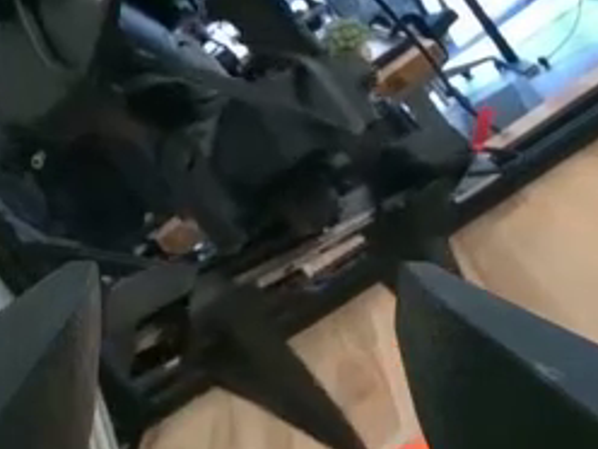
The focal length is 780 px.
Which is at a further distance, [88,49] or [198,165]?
[198,165]

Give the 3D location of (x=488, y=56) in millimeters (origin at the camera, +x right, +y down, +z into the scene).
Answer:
(965, -873, 4183)

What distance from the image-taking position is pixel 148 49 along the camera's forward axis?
31.2 cm

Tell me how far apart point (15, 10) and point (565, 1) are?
423.3 cm

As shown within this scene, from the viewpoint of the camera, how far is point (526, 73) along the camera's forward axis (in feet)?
12.428

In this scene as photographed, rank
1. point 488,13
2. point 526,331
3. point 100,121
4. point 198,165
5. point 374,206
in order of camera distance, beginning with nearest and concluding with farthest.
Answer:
point 526,331 < point 100,121 < point 198,165 < point 374,206 < point 488,13

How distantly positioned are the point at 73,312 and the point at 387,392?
1.726ft

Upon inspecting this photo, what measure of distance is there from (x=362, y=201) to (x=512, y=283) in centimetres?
28.9

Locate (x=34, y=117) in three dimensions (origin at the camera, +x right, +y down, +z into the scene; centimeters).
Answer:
(-10.3, -4.2, 29.5)

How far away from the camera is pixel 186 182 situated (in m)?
0.344

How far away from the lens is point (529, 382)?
0.081m

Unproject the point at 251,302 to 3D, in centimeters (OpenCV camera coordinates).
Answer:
(-1.9, 2.9, 30.2)

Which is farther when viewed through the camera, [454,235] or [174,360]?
[454,235]

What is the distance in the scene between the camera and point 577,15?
4075 millimetres

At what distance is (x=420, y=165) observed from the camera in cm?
35.5

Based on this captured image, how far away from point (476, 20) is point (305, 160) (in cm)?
404.8

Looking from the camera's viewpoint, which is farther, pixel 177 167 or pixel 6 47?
pixel 177 167

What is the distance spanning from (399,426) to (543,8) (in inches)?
156.66

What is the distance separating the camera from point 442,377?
0.322ft

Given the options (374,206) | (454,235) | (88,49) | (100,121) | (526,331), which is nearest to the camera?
(526,331)

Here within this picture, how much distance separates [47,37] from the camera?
29.8cm

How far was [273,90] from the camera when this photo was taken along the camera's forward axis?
0.306 m

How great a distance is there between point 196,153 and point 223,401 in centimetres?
47.6
